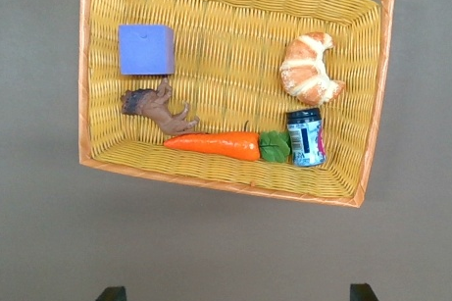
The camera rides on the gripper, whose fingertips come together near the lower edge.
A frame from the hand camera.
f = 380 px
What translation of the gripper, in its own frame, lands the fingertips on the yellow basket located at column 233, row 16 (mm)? The three-part move needed to put the fingertips on the yellow basket located at column 233, row 16 is 29 mm to the left, 207 mm up and 394 mm forward.
